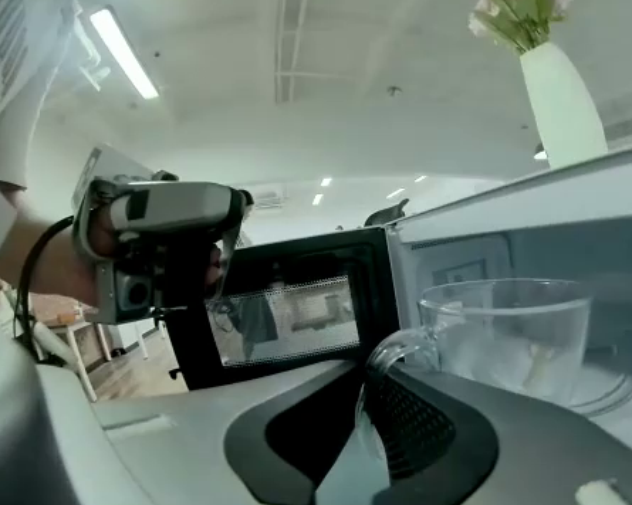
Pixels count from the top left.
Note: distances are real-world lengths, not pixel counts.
Straight-line distance, point (477,71) to point (524,94)? -> Best guess: 1.25 metres.
If you stretched a string from point (419,105) straight to point (456,213), how long would it be? -> Looks like 4.15 metres.
How far off is point (524,94) from whoever took this picture? -> The depth is 2.14 metres.
how about point (456,213), is it farther than 0.3 metres from the camera
(Y/N) -> N
Please tell me the depth of point (270,91) as seen from the camera. -> 2.77 metres from the camera.
Now determine: point (477,71) or point (419,105), which is farther from the camera? -> My answer is point (419,105).
Find the distance between point (196,149) and the camera. -> 2.94 metres.
Point (352,135) and point (270,91): distance? -> ~1.39 metres
